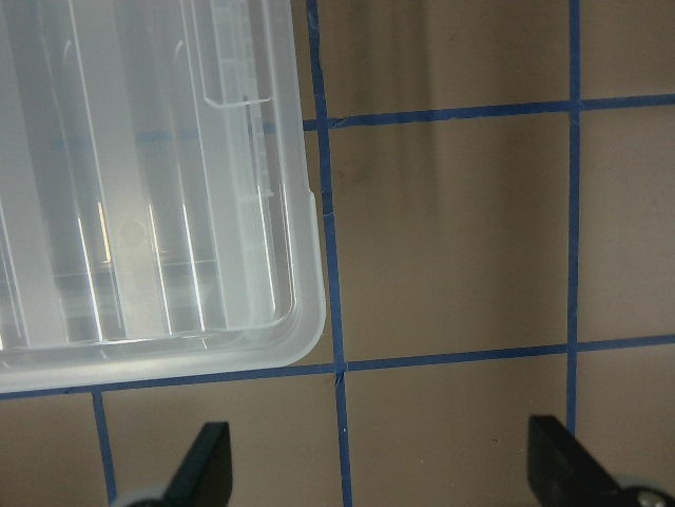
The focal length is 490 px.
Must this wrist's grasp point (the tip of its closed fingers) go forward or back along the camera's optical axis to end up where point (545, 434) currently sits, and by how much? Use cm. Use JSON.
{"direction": "back", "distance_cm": 2.7}

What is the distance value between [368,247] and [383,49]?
0.599 ft

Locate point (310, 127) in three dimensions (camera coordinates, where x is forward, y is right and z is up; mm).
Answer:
(455, -27, 117)

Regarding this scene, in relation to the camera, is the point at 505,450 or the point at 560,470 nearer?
the point at 560,470

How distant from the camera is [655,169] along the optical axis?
471mm

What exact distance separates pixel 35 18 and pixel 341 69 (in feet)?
0.786

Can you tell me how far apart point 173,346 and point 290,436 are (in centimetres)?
24.3

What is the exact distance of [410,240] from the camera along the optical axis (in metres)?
0.476

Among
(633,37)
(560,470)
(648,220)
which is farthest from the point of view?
(648,220)

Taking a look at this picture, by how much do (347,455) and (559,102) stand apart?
0.407m

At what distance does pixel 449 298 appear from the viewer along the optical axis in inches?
19.17

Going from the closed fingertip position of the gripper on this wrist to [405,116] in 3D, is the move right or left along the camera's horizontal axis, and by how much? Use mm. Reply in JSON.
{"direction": "right", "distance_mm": 49}

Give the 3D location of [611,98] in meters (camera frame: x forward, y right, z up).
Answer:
(0.458, 0.254, 0.145)

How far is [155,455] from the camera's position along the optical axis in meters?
0.505

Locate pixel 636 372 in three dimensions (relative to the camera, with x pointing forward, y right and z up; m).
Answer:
(0.506, 0.307, -0.123)

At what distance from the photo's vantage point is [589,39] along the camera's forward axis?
0.449 metres

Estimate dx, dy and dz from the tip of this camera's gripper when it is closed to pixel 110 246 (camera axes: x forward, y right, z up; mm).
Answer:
(207, -183, 63)

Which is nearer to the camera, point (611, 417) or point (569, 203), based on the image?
point (569, 203)

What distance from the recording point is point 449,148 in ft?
1.515

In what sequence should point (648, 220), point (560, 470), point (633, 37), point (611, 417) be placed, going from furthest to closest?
1. point (611, 417)
2. point (648, 220)
3. point (633, 37)
4. point (560, 470)

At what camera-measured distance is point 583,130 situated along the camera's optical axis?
1.517 ft

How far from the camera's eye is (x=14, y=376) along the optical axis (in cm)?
29.9

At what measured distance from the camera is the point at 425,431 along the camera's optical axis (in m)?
0.510

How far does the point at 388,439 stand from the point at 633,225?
1.068 feet

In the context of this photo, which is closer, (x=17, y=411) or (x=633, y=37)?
(x=633, y=37)

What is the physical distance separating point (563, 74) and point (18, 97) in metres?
0.455

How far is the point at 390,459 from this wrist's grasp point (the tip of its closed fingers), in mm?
391
